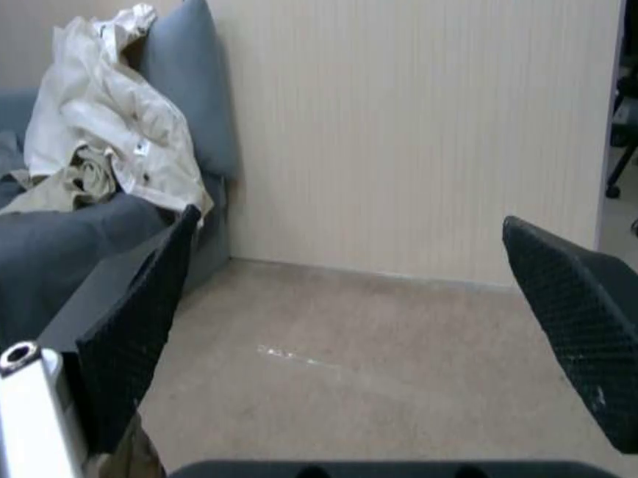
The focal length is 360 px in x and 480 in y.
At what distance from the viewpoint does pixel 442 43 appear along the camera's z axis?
0.964 meters

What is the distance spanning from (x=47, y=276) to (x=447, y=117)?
101.4 centimetres

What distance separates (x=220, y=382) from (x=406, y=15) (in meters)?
0.861

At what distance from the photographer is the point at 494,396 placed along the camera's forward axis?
0.709m

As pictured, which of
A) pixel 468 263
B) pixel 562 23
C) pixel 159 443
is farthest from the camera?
pixel 468 263

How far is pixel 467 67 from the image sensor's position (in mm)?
953

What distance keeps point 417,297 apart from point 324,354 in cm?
33.8

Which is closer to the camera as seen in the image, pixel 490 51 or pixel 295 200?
pixel 490 51

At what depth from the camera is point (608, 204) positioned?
1581 millimetres

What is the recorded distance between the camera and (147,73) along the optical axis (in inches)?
45.41

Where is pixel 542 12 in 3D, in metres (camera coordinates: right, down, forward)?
(0.555, -0.421, 0.869)

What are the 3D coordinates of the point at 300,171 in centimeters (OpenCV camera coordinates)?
(-6.2, -16.9, 119.6)

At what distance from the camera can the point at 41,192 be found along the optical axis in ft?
3.152

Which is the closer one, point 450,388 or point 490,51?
point 450,388

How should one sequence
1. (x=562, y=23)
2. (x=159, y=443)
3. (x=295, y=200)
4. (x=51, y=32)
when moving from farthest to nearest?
1. (x=51, y=32)
2. (x=295, y=200)
3. (x=562, y=23)
4. (x=159, y=443)

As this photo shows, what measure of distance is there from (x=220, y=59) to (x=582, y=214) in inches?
44.56

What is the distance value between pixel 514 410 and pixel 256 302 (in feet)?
2.325

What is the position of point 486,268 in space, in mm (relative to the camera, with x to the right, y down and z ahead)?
(493, 65, 1049)

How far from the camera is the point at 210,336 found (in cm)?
97.0

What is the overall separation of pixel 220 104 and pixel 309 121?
0.294m

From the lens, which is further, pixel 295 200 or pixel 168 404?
pixel 295 200

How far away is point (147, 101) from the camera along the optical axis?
1065 millimetres

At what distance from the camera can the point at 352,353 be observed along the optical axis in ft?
2.819
